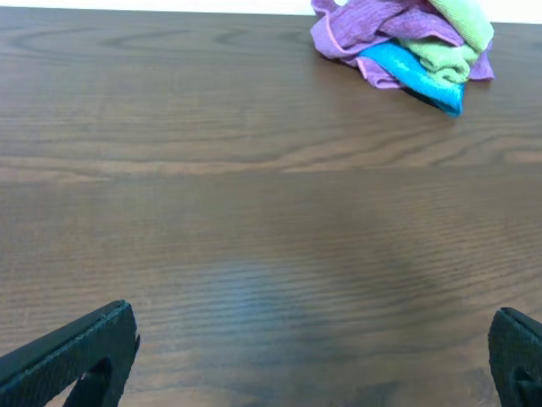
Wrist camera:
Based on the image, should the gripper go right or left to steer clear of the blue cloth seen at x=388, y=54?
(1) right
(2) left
2
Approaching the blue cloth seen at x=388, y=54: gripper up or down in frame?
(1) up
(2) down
1
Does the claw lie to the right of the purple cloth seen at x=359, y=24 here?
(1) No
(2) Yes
1
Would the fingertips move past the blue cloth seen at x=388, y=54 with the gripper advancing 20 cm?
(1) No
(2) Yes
1
